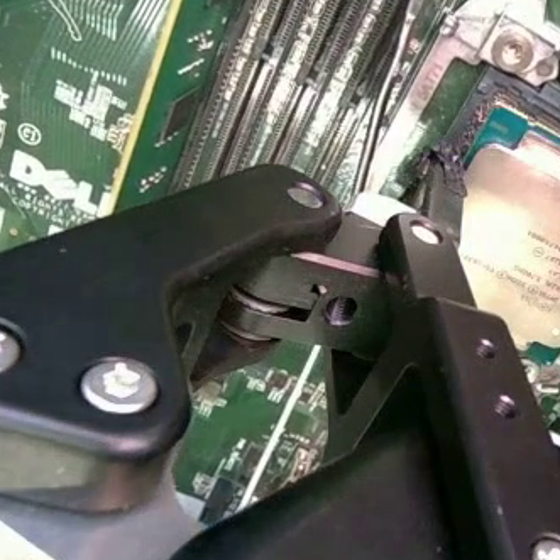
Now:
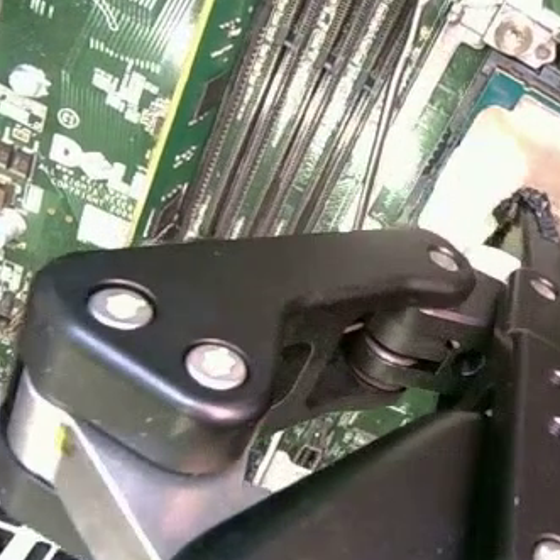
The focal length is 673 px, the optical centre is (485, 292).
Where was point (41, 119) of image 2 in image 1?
[0, 134]
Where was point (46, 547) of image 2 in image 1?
out of view
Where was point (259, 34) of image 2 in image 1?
[235, 46]
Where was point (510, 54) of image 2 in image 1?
[508, 71]
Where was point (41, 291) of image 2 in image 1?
out of view
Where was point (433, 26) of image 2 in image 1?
[425, 39]
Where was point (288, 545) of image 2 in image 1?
on the gripper
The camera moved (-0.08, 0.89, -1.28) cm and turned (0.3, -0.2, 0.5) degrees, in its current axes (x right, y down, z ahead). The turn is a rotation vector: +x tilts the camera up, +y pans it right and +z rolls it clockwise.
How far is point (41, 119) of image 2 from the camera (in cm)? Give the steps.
Same point in image 1: (0, 134)
Lens distortion: too large to triangulate
Estimated depth ≈ 17.0 cm
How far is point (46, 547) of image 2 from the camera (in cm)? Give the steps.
Same point in image 1: out of view, so can't triangulate
Estimated depth ≈ 24.7 cm
